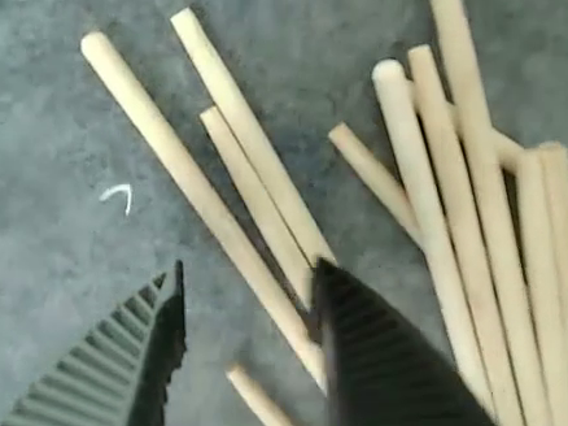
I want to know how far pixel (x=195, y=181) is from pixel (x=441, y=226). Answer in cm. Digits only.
4.8
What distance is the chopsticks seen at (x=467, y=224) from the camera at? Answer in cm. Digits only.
11.7
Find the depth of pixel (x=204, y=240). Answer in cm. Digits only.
12.2
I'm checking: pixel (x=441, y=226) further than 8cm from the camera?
Yes
